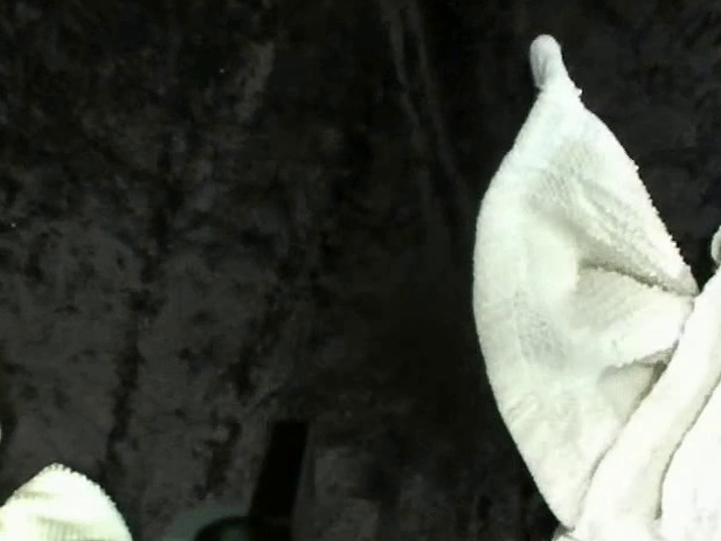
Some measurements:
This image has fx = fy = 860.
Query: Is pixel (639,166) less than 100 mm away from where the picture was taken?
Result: no
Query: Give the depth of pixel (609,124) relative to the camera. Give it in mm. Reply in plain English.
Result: Close to 301 mm.
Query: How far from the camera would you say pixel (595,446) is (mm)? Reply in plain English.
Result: Around 287 mm.
